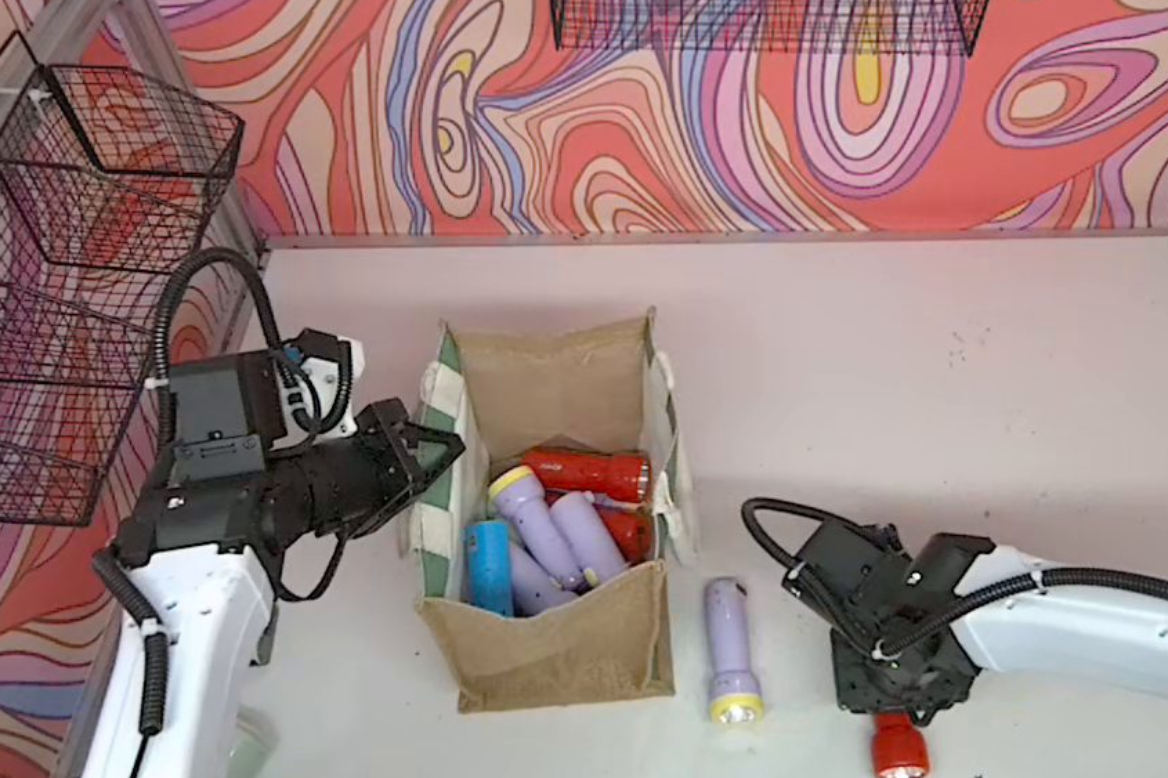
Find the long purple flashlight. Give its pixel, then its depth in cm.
(571, 527), 88.6 cm
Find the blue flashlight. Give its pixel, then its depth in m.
(488, 558), 0.856 m
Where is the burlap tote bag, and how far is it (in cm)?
(548, 549), 89.7 cm
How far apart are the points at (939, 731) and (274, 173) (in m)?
0.93
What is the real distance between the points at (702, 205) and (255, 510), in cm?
76.7
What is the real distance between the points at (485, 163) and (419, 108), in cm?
9.9
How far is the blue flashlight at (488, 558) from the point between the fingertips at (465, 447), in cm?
11.8
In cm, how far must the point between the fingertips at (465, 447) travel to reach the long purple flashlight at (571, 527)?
14.2
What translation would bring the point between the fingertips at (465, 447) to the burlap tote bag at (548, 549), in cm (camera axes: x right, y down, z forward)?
5.1, 10.1, 10.2
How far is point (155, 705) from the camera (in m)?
0.46
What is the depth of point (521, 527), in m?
0.91
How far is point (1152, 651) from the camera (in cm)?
51.4
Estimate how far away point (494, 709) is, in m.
0.87
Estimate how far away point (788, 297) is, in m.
1.26
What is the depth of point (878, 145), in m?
1.17
